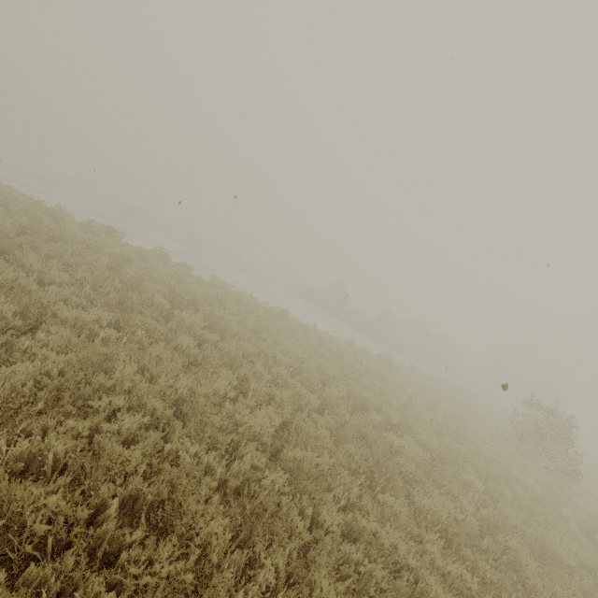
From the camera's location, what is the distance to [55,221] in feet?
37.6

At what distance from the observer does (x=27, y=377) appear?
13.4ft

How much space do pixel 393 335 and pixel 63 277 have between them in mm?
28846

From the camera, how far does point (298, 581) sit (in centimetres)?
345

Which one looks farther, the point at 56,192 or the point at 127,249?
the point at 56,192

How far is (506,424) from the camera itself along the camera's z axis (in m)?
18.4

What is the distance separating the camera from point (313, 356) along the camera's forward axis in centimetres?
1195

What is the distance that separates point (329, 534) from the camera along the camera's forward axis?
3.96 m

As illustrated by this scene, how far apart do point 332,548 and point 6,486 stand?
3.67 meters

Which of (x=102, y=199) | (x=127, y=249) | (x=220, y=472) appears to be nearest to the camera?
(x=220, y=472)

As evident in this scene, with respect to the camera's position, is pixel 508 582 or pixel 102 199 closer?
pixel 508 582

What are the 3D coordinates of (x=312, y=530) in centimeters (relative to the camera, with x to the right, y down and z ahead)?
(20, 335, 434)

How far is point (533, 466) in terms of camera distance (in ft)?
37.5

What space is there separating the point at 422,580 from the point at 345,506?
1454mm

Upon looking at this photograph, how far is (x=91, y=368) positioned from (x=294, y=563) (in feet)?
13.0

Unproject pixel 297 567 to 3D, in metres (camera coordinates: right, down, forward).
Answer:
(-0.02, 3.27, 3.64)

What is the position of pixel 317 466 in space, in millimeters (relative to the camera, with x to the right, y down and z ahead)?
(336, 3094, 5516)

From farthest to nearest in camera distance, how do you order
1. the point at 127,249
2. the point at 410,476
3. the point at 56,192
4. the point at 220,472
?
the point at 56,192
the point at 127,249
the point at 410,476
the point at 220,472

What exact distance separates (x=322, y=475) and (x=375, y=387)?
6.98 meters

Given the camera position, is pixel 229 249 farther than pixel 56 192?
Yes

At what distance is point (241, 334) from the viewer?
9.64 m

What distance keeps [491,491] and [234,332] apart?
816 centimetres
